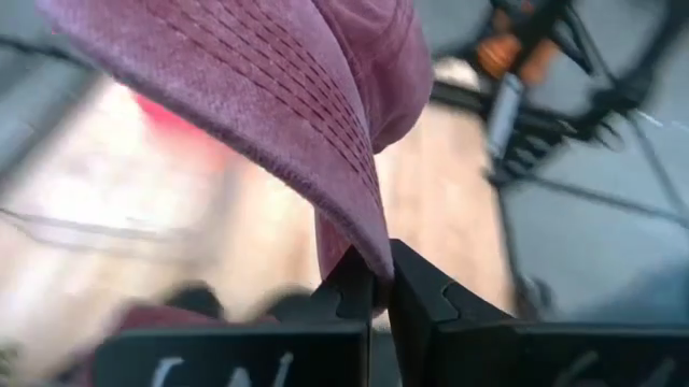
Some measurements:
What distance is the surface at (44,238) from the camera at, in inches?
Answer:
17.1 inches
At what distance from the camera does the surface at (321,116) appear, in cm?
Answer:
8.3 centimeters
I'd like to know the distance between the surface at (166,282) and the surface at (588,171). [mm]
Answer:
2457 millimeters
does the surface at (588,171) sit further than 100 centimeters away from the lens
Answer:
Yes
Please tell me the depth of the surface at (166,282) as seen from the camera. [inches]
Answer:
17.3 inches
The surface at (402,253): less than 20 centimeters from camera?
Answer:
Yes
